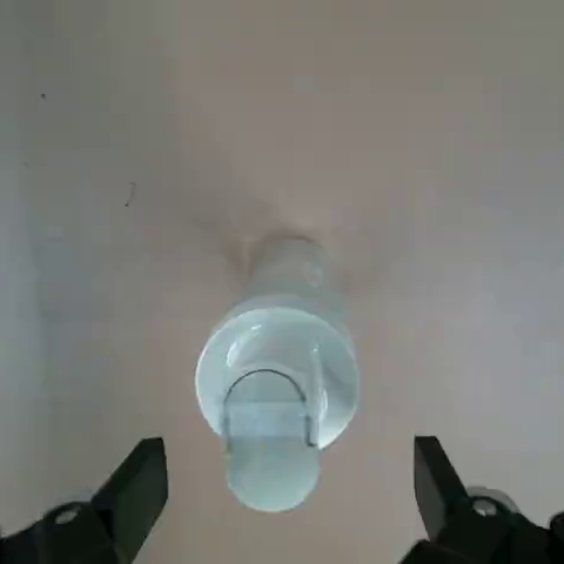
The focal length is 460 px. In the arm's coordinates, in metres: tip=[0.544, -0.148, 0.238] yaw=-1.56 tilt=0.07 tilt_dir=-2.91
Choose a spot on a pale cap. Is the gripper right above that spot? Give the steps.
Pale cap: at (276, 389)
Spot straight below the gripper: (293, 443)
Offset right in the image ≈ -0.005 m
Offset up in the image ≈ 0.027 m
Image right, in the arm's axes = (cos(yaw), sin(yaw)) = (cos(-1.56), sin(-1.56)) = (0.011, -1.000)
Image up, in the arm's axes = (-sin(yaw), cos(yaw)) = (1.000, 0.011)
Move = offset right * image right + offset up * image up = -0.005 * (0.011, -1.000) + 0.027 * (1.000, 0.011) = (0.027, 0.005) m
Target = tip + move = (0.544, -0.148) + (0.027, 0.005) = (0.571, -0.143) m
Length of the move = sqrt(0.027^2 + 0.005^2) = 0.027 m
Lined up (within 0.02 m)? 0.027 >= 0.02, so no
